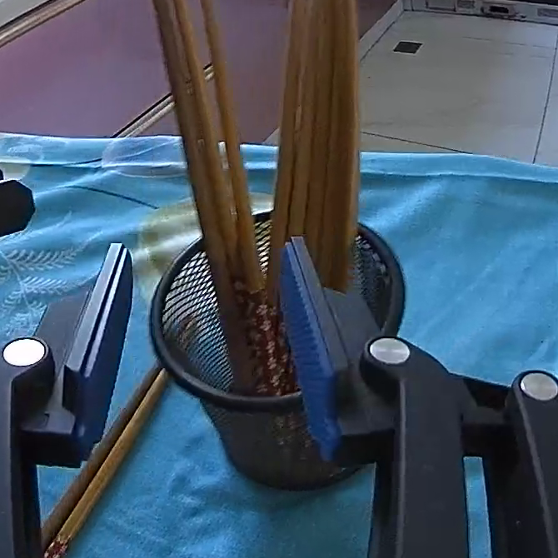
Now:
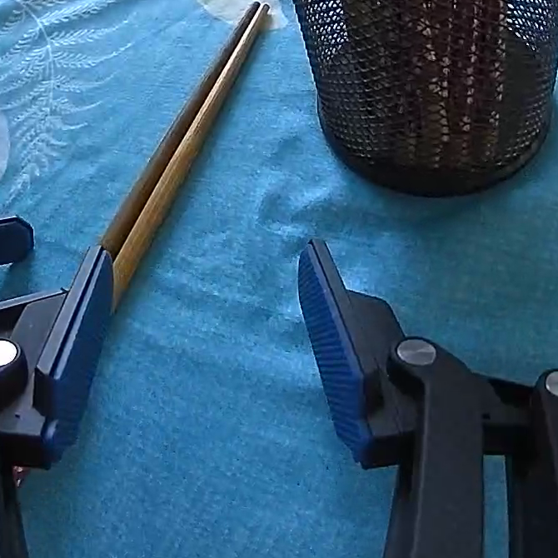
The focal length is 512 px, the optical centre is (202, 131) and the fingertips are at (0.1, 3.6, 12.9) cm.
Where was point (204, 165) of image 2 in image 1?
[138, 449]
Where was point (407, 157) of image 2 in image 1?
[269, 467]
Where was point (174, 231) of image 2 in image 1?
[116, 491]
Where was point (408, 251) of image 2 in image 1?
[261, 525]
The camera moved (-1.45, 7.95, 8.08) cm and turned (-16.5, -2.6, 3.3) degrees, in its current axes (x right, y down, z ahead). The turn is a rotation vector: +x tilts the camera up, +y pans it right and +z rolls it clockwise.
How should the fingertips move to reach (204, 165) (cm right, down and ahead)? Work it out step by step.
Same point in image 1: (138, 449)
Lens distortion: too large to triangulate
Depth ≈ 17.7 cm
Right of the camera = (x - centre x) · depth / focal length = (204 - 202) · 17.7 / 512 = 0.1 cm
Down from the camera = (y - centre y) · depth / focal length = (165 - 131) · 17.7 / 512 = 1.2 cm
From the fingertips = (right, down, depth) - fingertips = (0.1, 1.2, 17.7) - (0.1, 3.6, 12.9) = (0.0, -2.4, 4.8) cm
Is that point where the fingertips would close? no
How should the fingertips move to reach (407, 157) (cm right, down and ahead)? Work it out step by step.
Same point in image 1: (269, 467)
Lens distortion: too large to triangulate
Depth ≈ 13.7 cm
Right of the camera ≈ 5.8 cm
Down from the camera ≈ 0.7 cm
From the fingertips = (right, down, depth) - fingertips = (5.8, 0.7, 13.7) - (0.1, 3.6, 12.9) = (5.7, -2.9, 0.8) cm
Is that point where the fingertips would close? no
